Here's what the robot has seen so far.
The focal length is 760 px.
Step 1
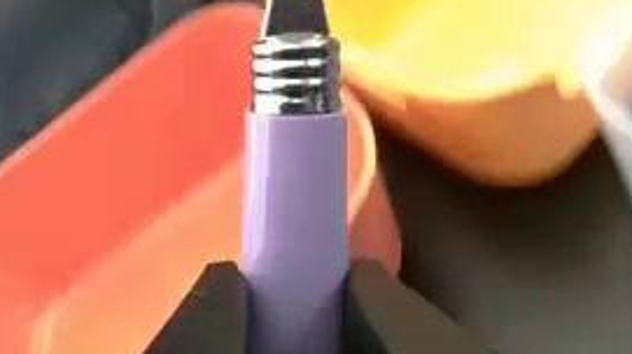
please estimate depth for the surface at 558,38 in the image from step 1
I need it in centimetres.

35.7 cm.

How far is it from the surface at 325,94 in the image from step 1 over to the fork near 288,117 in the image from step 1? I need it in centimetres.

0.6 cm.

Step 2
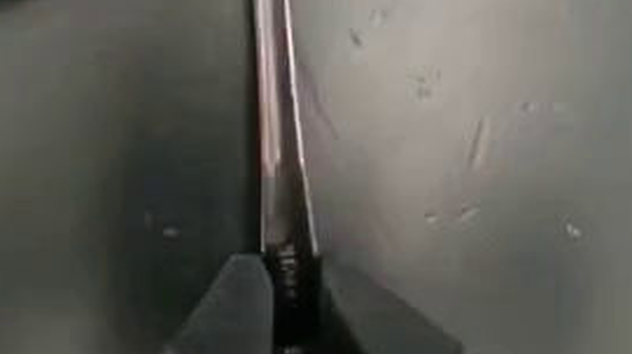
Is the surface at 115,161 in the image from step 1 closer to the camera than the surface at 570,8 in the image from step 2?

Nope.

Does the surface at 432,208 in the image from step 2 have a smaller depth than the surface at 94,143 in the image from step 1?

Yep.

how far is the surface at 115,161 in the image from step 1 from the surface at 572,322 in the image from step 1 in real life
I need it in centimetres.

21.3 cm.

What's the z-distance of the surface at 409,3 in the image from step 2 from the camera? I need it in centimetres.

11.6 cm.

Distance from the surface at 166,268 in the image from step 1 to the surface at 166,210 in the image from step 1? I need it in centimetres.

3.3 cm.

